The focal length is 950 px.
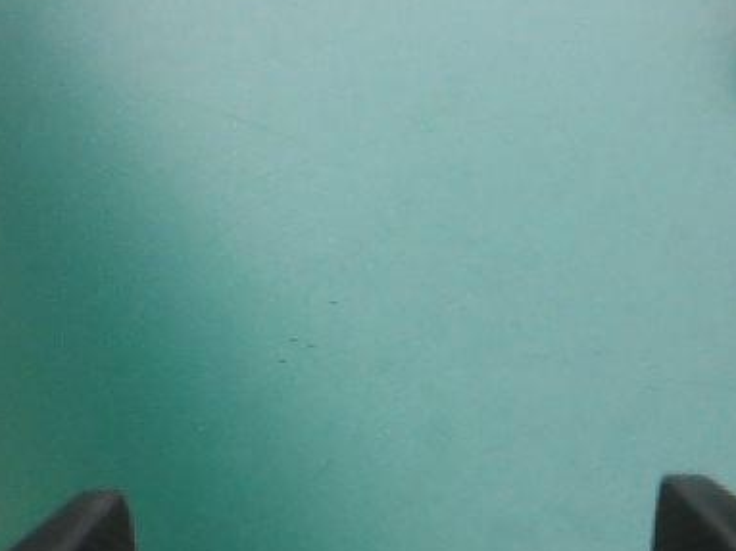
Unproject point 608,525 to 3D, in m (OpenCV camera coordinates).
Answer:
(0.099, 0.103, 0.388)

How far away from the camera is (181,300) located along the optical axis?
0.505 metres

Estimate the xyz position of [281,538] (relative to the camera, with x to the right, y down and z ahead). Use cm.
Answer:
(-3.8, 11.6, 41.4)

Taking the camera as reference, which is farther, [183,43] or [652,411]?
[183,43]

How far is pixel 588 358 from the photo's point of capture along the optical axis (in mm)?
435

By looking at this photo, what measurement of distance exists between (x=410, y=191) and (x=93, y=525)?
0.423 meters

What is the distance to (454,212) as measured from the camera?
1.651 ft

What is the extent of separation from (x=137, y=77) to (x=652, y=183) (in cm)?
33.4

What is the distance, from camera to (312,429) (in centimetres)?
44.3

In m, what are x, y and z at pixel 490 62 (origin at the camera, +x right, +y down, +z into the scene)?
(0.073, -0.126, 0.564)

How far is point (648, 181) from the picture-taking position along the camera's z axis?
0.489 m

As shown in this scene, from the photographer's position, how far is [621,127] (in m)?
0.514

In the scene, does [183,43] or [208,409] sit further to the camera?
[183,43]

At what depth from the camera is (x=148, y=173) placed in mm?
567

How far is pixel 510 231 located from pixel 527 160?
49 millimetres

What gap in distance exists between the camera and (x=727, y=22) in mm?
544

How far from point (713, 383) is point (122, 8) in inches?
18.58

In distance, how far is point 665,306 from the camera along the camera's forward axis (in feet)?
1.455

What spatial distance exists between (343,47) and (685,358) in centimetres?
29.6

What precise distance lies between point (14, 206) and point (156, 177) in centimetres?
8.8
